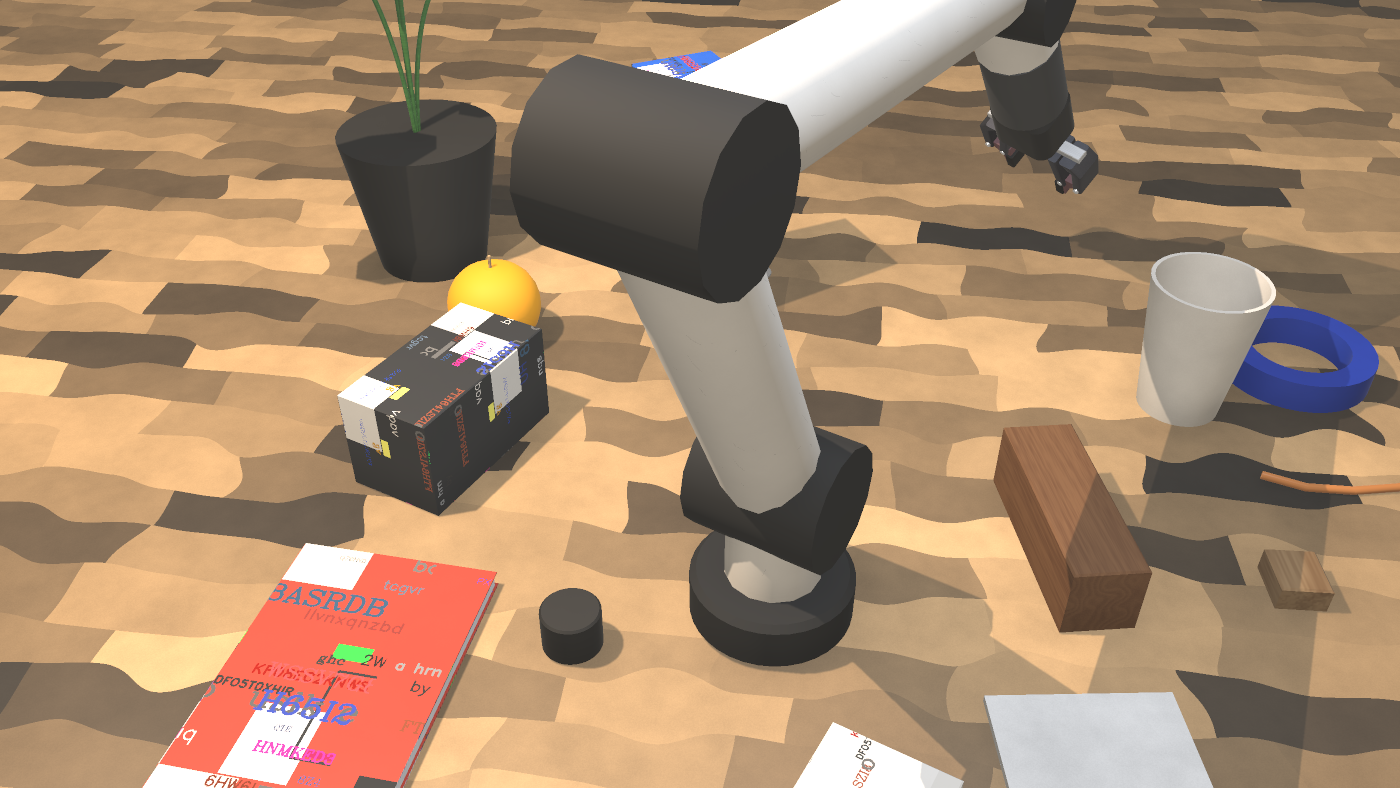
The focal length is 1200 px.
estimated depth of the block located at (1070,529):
73 centimeters
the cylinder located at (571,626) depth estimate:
69 centimeters
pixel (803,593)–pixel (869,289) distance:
41 centimeters
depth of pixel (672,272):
43 centimeters
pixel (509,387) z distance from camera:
84 centimeters
